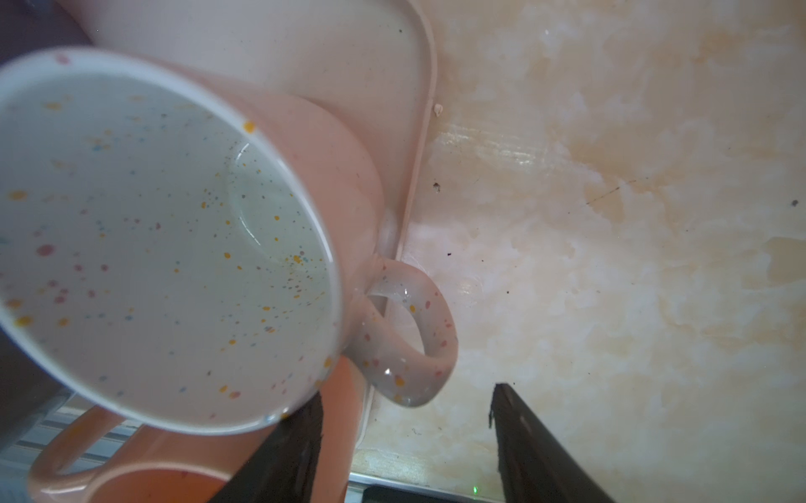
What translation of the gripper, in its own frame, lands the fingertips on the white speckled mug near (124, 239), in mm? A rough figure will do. 91 left, 46 up and 22 forward
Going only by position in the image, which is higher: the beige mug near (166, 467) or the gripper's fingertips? the gripper's fingertips
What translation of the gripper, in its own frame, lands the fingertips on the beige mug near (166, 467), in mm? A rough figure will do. 73 left, 10 down and 13 back
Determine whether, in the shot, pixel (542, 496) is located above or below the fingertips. below
